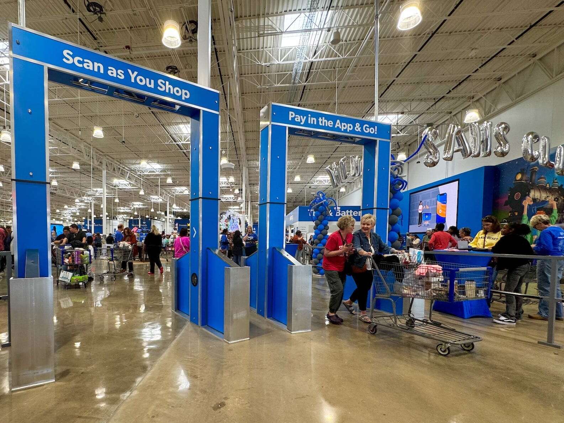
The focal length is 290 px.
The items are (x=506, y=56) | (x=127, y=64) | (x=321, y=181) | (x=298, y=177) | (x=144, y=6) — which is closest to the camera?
(x=127, y=64)

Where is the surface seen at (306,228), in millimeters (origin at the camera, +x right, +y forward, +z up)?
(1630, 19281, -1110)

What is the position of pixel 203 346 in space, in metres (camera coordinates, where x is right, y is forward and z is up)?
(-0.88, 3.26, -1.52)

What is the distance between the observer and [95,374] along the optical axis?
8.65 feet

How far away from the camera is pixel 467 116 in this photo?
27.7 ft

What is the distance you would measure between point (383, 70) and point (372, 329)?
334 inches

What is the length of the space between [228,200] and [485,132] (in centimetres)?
2447

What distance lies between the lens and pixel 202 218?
13.1 feet

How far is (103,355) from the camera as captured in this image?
3039 millimetres

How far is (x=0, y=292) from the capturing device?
6.12m

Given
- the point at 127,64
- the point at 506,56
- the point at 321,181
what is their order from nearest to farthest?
the point at 127,64 < the point at 506,56 < the point at 321,181

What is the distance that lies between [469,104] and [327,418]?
43.9ft

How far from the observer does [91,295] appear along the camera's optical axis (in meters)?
6.03

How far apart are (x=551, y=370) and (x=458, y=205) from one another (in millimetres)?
9935

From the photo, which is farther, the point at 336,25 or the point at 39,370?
the point at 336,25

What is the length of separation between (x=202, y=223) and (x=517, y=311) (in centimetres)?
509

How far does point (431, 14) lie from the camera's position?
7020 mm

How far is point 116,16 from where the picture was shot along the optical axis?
704 cm

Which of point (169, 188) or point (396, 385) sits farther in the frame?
point (169, 188)

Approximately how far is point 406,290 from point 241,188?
2842cm

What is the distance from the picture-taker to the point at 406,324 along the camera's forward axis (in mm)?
3666

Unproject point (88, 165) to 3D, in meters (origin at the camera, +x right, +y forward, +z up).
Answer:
(-13.45, 20.22, 3.22)
